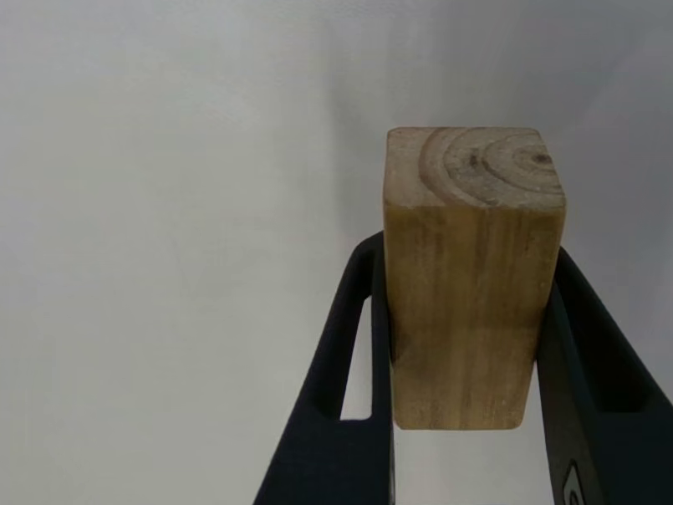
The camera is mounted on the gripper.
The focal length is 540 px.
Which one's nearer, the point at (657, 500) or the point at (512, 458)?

The point at (657, 500)

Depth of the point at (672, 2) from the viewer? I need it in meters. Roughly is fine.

0.11 meters

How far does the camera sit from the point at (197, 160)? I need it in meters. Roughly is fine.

0.15 meters

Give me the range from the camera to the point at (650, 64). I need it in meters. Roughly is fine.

0.12 meters

